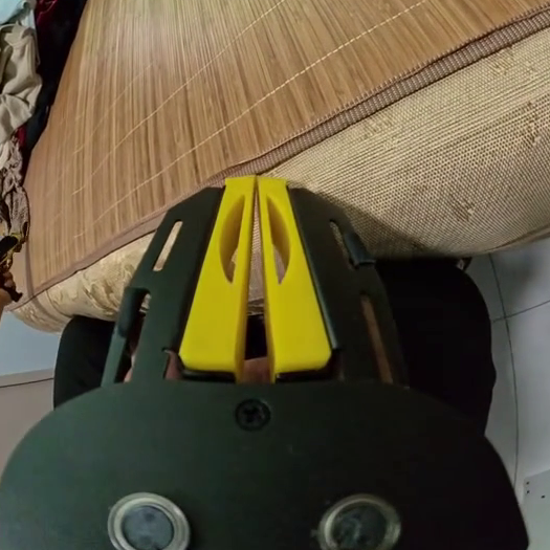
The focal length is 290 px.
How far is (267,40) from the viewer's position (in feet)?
0.437

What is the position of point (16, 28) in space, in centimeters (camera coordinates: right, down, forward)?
(-58.6, -49.7, 32.1)

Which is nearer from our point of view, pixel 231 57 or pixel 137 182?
pixel 231 57

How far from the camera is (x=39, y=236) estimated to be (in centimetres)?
46.9

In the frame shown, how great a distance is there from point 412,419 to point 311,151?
0.379ft

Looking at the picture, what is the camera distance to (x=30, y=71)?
0.397 m

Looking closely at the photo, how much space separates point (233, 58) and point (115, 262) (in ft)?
0.681

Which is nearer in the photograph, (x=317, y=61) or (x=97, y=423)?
(x=97, y=423)

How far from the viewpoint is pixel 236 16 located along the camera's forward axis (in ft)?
0.471

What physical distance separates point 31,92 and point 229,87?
2.195 ft

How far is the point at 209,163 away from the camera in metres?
0.170

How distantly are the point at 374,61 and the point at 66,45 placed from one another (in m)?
0.738

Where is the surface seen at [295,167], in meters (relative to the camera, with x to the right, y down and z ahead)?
(0.011, -0.052, 0.136)

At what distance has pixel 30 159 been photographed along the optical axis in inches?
21.46

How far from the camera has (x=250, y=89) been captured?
5.73 inches

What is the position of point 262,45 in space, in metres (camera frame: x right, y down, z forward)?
(-0.006, -0.133, 0.136)

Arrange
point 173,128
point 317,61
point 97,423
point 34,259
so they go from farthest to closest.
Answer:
point 34,259 → point 173,128 → point 317,61 → point 97,423

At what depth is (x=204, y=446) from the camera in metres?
0.050

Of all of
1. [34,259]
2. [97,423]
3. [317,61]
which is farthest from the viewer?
[34,259]

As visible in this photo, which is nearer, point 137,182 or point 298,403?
point 298,403

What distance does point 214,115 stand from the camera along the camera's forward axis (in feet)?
0.540

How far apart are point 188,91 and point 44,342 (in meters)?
2.047

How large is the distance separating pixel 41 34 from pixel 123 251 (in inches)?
25.50
